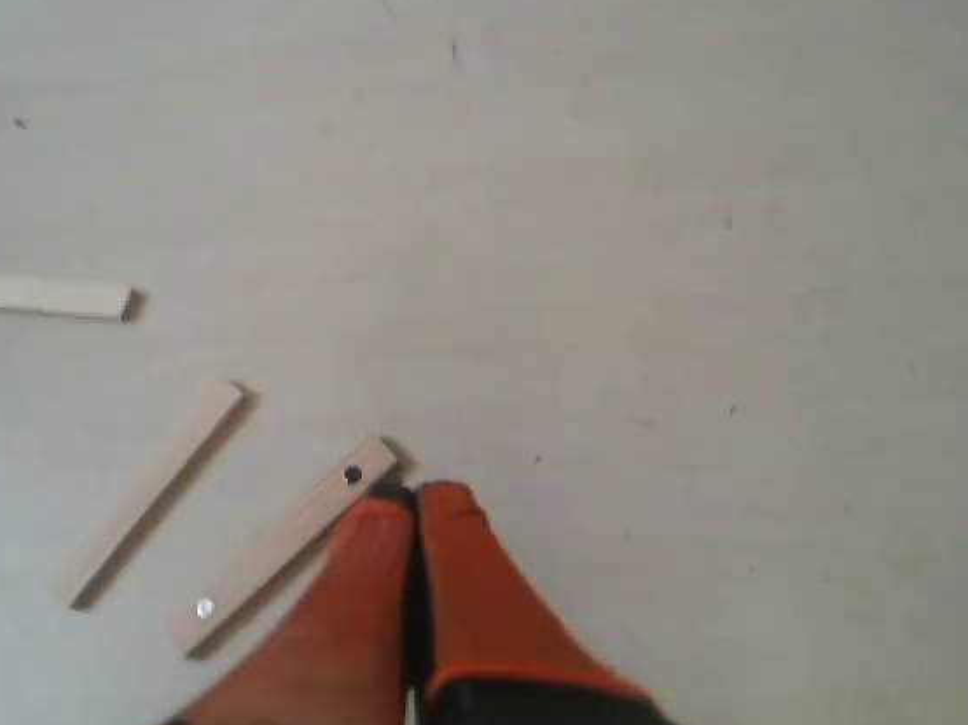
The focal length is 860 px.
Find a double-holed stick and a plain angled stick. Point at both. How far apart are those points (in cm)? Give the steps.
Double-holed stick: pixel (285, 545), depth ≈ 34.4 cm
Plain angled stick: pixel (154, 495), depth ≈ 36.9 cm
Difference across the image ≈ 6.2 cm
Depth difference = 36.9 − 34.4 = 2.5 cm
Total distance = √(difference across the image² + depth difference²) = √(6.2² + 2.5²) = 6.7 cm
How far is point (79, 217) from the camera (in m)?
0.469
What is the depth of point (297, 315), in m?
0.403
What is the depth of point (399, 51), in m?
0.483
